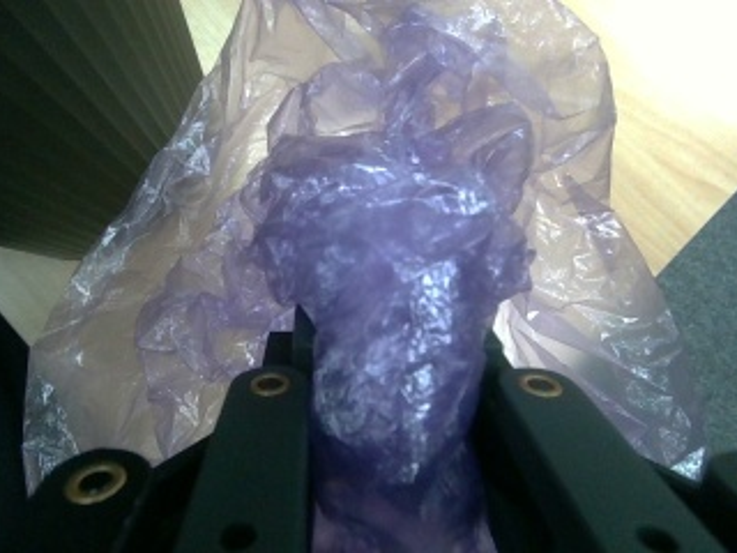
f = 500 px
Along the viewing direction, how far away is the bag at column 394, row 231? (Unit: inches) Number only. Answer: 3.4
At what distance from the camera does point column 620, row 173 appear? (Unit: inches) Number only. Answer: 15.6
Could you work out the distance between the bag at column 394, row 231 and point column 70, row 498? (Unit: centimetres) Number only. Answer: 5.9
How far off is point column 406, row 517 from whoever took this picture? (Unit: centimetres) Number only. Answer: 7.2
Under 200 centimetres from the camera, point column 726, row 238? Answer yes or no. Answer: Yes.
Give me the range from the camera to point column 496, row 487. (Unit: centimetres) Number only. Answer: 7.3
